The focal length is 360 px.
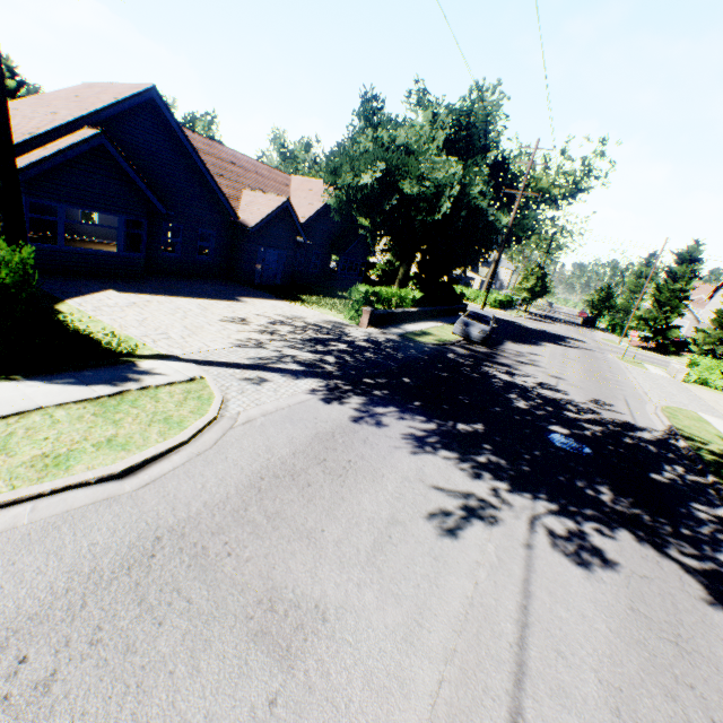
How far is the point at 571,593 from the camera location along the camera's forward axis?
15.3 ft

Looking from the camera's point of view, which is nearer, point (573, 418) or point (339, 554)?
point (339, 554)

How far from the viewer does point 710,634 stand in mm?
4559

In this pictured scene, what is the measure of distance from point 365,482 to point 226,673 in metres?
3.14

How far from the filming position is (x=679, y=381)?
24.4 metres

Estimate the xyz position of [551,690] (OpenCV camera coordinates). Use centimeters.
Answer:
(182, 315, 345)

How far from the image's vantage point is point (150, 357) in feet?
27.3

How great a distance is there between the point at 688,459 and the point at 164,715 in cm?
1350

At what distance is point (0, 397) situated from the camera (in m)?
5.62

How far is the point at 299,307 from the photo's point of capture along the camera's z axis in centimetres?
1848

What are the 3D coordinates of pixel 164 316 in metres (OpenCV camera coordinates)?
(-6.43, -1.46, 11.79)

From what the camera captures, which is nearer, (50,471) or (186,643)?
(186,643)

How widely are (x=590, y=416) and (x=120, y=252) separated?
63.3ft

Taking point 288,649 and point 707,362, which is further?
point 707,362

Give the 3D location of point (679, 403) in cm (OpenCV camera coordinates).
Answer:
(1528, 204, 1738)

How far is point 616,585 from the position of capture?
16.3 feet

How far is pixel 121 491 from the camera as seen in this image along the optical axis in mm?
4543

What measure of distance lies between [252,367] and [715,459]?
13.6 meters

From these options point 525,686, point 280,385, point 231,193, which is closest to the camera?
point 525,686

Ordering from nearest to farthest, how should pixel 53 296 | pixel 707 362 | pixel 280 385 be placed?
pixel 280 385, pixel 53 296, pixel 707 362

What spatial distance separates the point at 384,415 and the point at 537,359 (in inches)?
584

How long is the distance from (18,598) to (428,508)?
4703mm

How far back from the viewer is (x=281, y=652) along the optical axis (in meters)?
3.23
